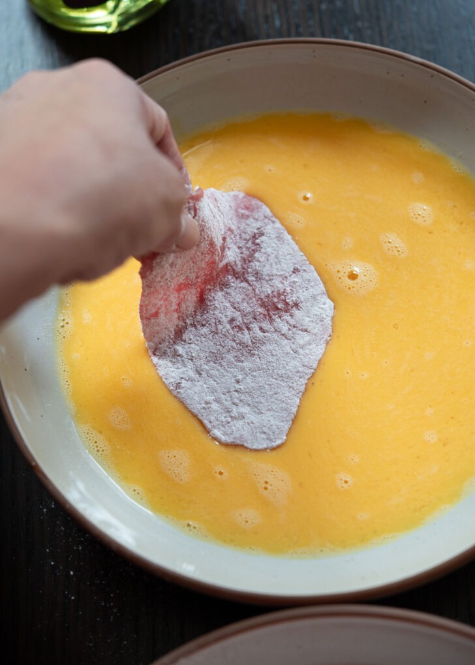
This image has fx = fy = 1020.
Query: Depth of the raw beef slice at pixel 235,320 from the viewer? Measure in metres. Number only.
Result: 0.485
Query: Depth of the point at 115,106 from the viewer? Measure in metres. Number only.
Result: 0.380
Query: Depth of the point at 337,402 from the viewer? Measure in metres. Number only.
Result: 0.474
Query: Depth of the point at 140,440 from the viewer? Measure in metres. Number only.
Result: 0.476
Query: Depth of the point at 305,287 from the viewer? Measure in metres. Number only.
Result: 0.492
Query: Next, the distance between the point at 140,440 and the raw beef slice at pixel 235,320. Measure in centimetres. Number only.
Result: 7.2
